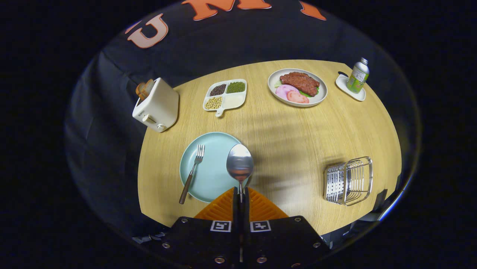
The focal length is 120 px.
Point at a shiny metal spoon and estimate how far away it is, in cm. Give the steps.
Location: (240, 166)
Edges: (231, 176), (253, 167)
Apparent span = sqrt((253 - 231)**2 + (176 - 167)**2) = 24 px
Actual span ~ 3.0 cm
Distance from the camera = focal length * actual span / apparent span = 120 * 3.0 / 24 = 15.0 cm
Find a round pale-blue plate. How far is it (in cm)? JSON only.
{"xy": [212, 179], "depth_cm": 30.7}
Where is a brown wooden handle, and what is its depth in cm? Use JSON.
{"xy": [192, 172], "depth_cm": 30.8}
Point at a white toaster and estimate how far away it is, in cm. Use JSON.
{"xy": [156, 105], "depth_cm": 33.1}
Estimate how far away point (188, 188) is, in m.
0.280
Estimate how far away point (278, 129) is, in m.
0.324
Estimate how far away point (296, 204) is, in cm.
23.3
